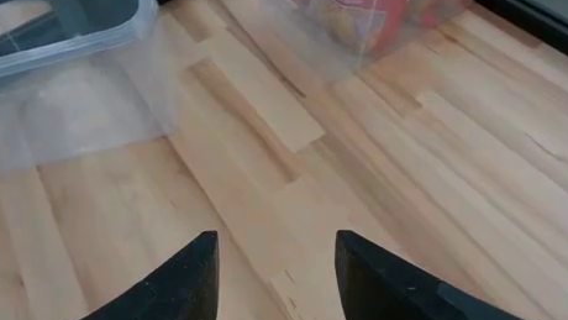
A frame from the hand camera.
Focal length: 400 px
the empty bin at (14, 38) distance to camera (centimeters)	46.9
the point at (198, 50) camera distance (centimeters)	49.2
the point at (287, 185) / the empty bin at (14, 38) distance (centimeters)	38.9
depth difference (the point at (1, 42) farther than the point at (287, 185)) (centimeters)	7.3
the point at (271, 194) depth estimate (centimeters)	37.7
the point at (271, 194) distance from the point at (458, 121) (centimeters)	19.8
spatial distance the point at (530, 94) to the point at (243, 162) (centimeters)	29.2
